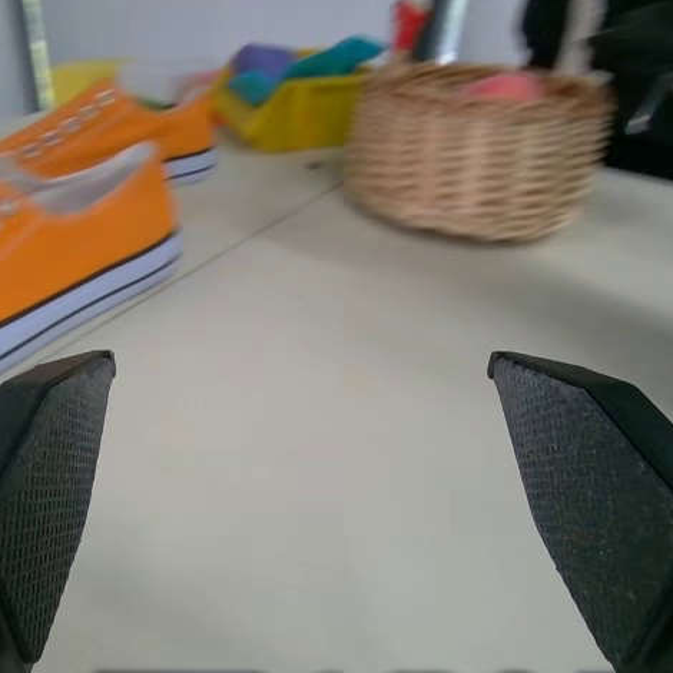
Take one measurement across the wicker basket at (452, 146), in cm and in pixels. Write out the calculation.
Physical size ≈ 19.0 cm
Edge pixels: (351, 132), (596, 168)
Apparent size = √((596 - 351)² + (168 - 132)²) = 248 px
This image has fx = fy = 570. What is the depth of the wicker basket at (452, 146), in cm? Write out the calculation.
Depth = focal length · physical size / apparent size = 570 · 19.0 / 248 = 43.7 cm
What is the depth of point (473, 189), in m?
0.404
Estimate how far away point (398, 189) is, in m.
0.442
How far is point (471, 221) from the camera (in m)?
0.417
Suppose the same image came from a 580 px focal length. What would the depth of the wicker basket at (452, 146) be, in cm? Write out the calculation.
Depth = focal length · physical size / apparent size = 580 · 19.0 / 248 = 44.4 cm
